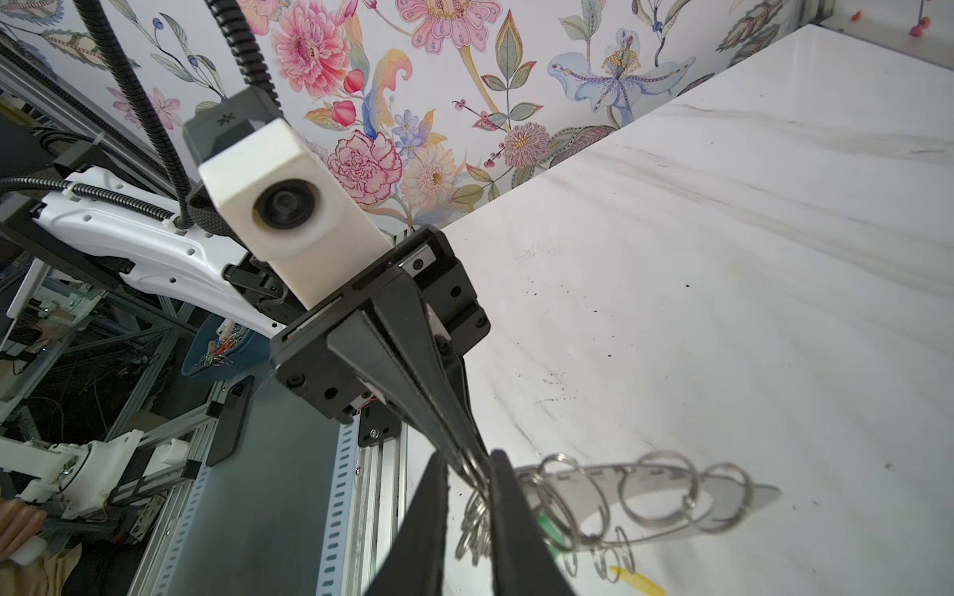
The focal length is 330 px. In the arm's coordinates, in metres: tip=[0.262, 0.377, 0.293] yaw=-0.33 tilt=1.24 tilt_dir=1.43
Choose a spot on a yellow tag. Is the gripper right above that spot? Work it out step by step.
Yellow tag: pixel (631, 578)
Going straight down, the gripper lands at: (617, 551)
Offset right in the picture ~ 0.007 m
Offset up in the picture ~ -0.017 m
Picture right, in the arm's axes = (cos(yaw), sin(yaw)) = (cos(-0.33), sin(-0.33)) = (0.946, -0.324)
Picture up, in the arm's axes = (-sin(yaw), cos(yaw)) = (0.324, 0.946)
Move = offset right * picture right + offset up * picture up = 0.007 * (0.946, -0.324) + (-0.017) * (0.324, 0.946) = (0.001, -0.018) m
Goal = tip + move = (0.262, 0.377) + (0.001, -0.018) = (0.263, 0.359) m
Distance to move = sqrt(0.001**2 + (-0.018)**2) = 0.018 m
Lined up (within 0.02 m)? 0.018 < 0.02, so yes
